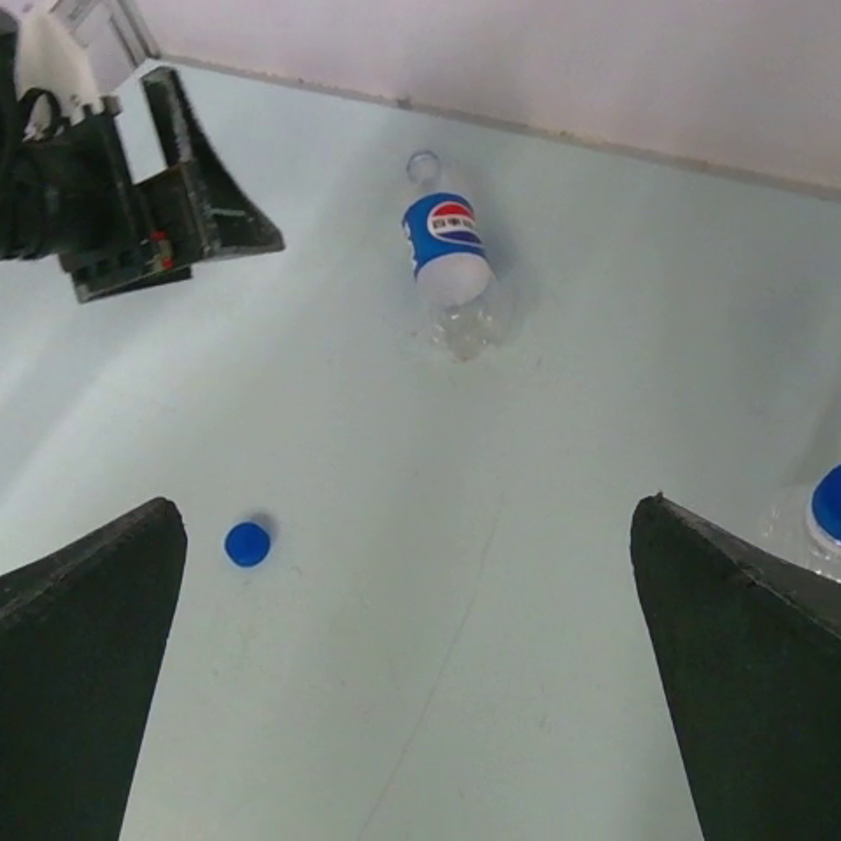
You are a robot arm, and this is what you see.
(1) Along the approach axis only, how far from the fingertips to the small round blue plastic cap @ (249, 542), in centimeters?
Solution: 19.0 cm along the approach axis.
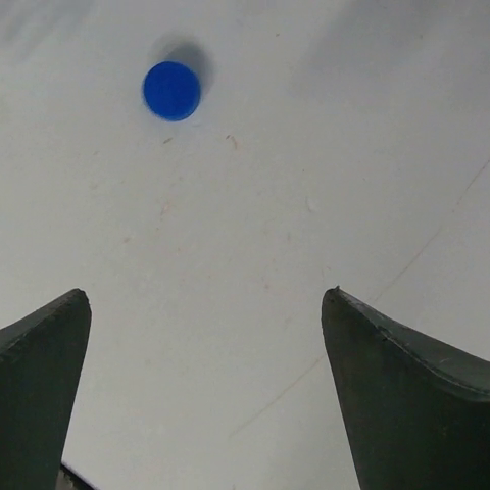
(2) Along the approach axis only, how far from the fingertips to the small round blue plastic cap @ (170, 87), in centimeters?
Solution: 12.9 cm along the approach axis.
